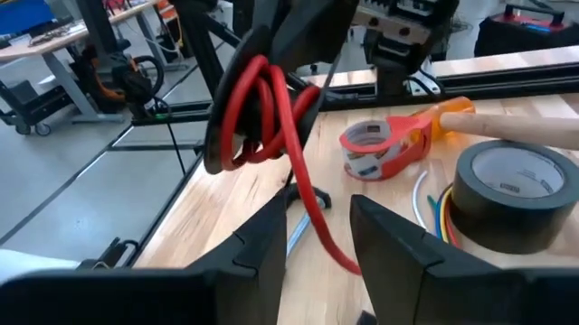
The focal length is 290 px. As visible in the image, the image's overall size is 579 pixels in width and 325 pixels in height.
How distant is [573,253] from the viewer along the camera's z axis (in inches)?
11.70

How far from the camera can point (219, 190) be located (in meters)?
0.493

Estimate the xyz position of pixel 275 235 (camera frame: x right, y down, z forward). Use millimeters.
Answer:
(-3, 19, 76)

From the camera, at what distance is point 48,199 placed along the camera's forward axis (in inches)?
79.10

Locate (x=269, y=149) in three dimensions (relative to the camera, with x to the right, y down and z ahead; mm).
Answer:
(-8, -5, 120)

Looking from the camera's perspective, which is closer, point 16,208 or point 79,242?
point 79,242

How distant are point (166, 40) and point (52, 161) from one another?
2.153 meters

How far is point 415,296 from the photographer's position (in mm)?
62

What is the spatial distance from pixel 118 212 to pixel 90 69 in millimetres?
1792

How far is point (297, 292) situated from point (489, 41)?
85.15 inches

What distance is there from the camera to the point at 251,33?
0.362 feet

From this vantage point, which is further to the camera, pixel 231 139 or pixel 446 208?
pixel 446 208

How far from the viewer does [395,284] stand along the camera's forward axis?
0.230 feet

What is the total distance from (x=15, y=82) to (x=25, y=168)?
870 mm

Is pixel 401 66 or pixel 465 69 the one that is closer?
pixel 401 66

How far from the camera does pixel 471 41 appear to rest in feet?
8.115

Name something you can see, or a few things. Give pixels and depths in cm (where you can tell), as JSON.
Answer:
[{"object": "grey tape roll", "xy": [513, 193]}, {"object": "orange-red tape roll", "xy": [379, 148], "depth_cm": 40.1}]

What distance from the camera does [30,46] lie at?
2.311 m
